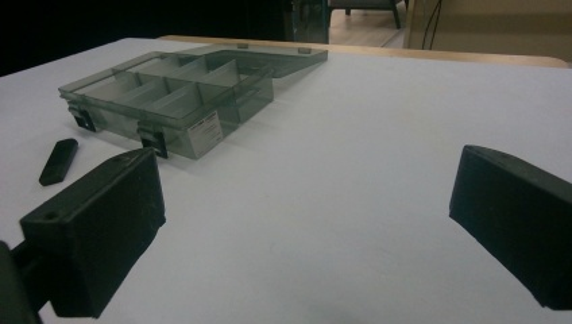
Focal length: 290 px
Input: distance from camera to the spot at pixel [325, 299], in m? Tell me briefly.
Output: Looks like 0.144 m.
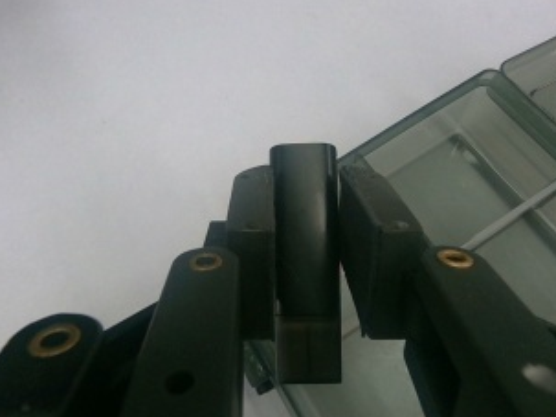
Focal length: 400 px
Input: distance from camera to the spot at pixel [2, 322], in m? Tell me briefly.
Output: Looks like 0.174 m.
